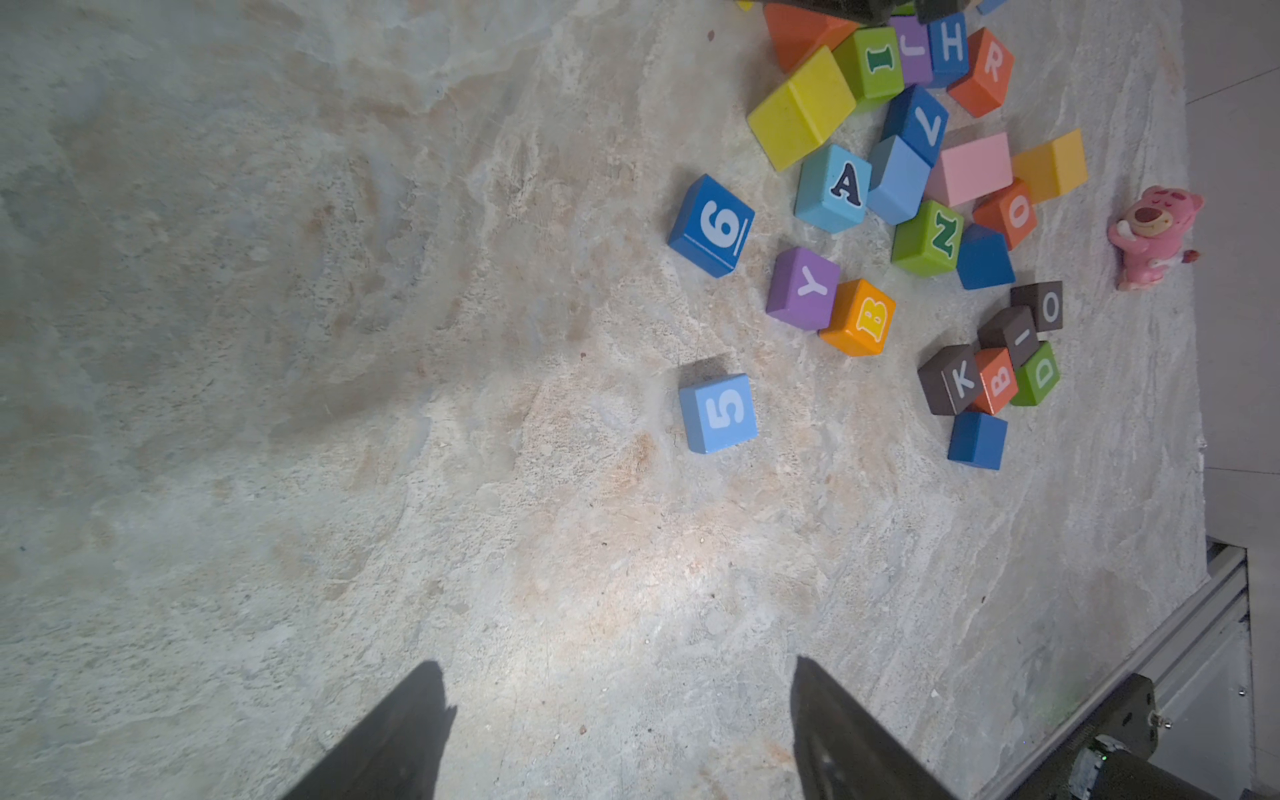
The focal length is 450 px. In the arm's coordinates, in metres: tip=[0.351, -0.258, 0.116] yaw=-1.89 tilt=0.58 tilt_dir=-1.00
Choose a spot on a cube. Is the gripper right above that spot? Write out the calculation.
Cube: at (717, 409)
Where the gripper would land: (530, 542)
Error right in the picture ≈ 0.081 m
Error up in the picture ≈ 0.051 m
Picture right, in the arm's axes = (cos(yaw), sin(yaw)) = (cos(-1.89), sin(-1.89)) = (-0.314, -0.949)
Picture up, in the arm's axes = (-sin(yaw), cos(yaw)) = (0.949, -0.314)
Move = error right * picture right + error up * picture up = 0.081 * (-0.314, -0.949) + 0.051 * (0.949, -0.314) = (0.023, -0.093) m
New position = tip + move = (0.351, -0.258) + (0.023, -0.093) = (0.374, -0.351) m
Distance to move = sqrt(0.023^2 + (-0.093)^2) = 0.096 m
Lined up (within 0.02 m)? 0.096 >= 0.02, so no
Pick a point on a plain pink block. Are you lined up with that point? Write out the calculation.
Plain pink block: at (971, 173)
Where the gripper would land: (530, 542)
Error right in the picture ≈ 0.247 m
Error up in the picture ≈ 0.176 m
Picture right, in the arm's axes = (cos(yaw), sin(yaw)) = (cos(-1.89), sin(-1.89)) = (-0.314, -0.949)
Picture up, in the arm's axes = (-sin(yaw), cos(yaw)) = (0.949, -0.314)
Move = error right * picture right + error up * picture up = 0.247 * (-0.314, -0.949) + 0.176 * (0.949, -0.314) = (0.089, -0.290) m
New position = tip + move = (0.351, -0.258) + (0.089, -0.290) = (0.440, -0.548) m
Distance to move = sqrt(0.089^2 + (-0.290)^2) = 0.303 m
Lined up (within 0.02 m)? 0.303 >= 0.02, so no
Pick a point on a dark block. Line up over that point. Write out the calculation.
Dark block: at (1007, 331)
Where the gripper would land: (530, 542)
Error right in the picture ≈ 0.294 m
Error up in the picture ≈ 0.096 m
Picture right, in the arm's axes = (cos(yaw), sin(yaw)) = (cos(-1.89), sin(-1.89)) = (-0.314, -0.949)
Picture up, in the arm's axes = (-sin(yaw), cos(yaw)) = (0.949, -0.314)
Move = error right * picture right + error up * picture up = 0.294 * (-0.314, -0.949) + 0.096 * (0.949, -0.314) = (-0.001, -0.309) m
New position = tip + move = (0.351, -0.258) + (-0.001, -0.309) = (0.350, -0.567) m
Distance to move = sqrt((-0.001)^2 + (-0.309)^2) = 0.309 m
Lined up before the move (within 0.02 m)? 0.309 >= 0.02, so no
